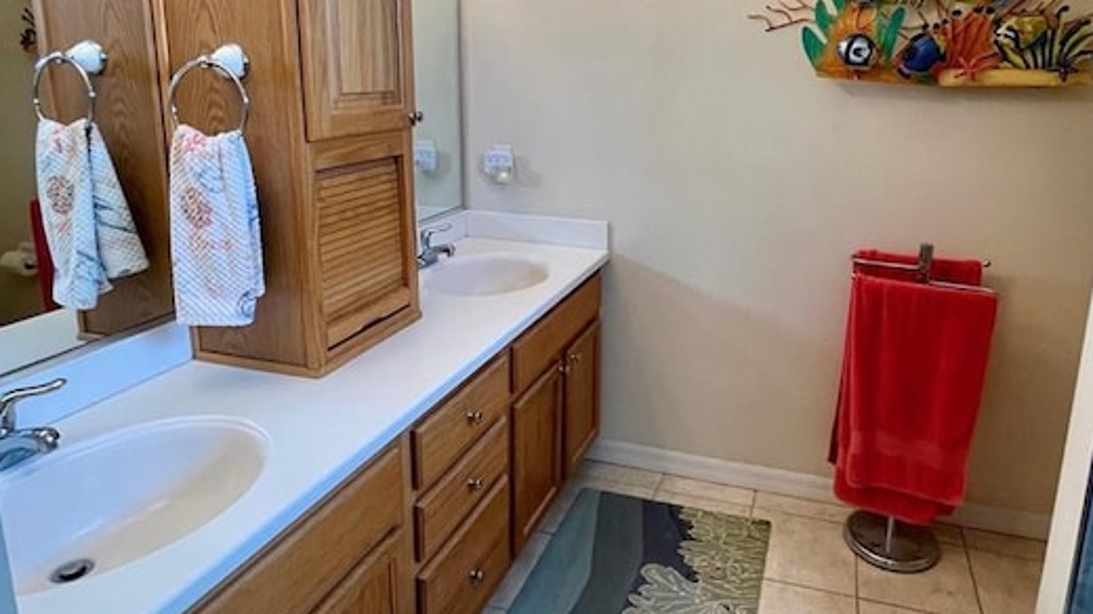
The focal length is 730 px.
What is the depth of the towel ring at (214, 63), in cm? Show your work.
Edges: (238, 45), (238, 131)
Physical size ≈ 16.1 cm
Size in pixels = 131 − 45 = 86 px
Depth = focal length × physical size ÷ size in pixels = 730 × 16.1 ÷ 86 = 136.7 cm
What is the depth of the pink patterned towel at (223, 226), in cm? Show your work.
Edges: (211, 134), (221, 328)
Physical size ≈ 35.4 cm
Size in pixels = √((221 − 211)² + (328 − 134)²) = 194 px
Depth = focal length × physical size ÷ size in pixels = 730 × 35.4 ÷ 194 = 133.2 cm
